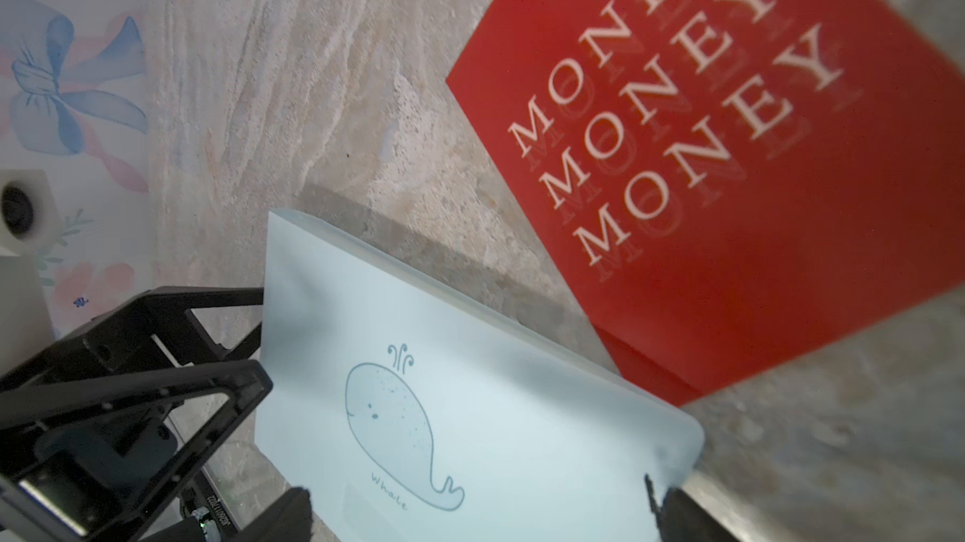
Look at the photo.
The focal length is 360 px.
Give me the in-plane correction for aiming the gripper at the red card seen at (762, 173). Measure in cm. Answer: right by 6.9 cm and up by 7.4 cm
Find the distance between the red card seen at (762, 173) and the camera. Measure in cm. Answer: approx. 9.2 cm
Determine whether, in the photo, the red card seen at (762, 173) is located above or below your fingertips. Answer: above
